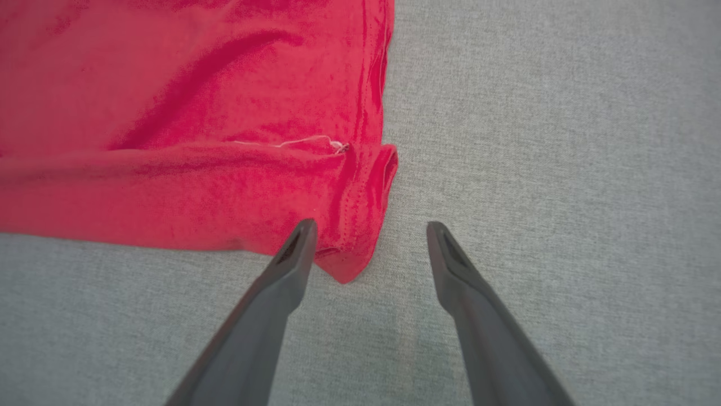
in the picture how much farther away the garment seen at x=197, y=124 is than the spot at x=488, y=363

Approximately 10.5 cm.

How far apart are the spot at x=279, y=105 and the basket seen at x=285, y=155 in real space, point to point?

The camera can't see the basket from here.

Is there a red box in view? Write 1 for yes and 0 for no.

0

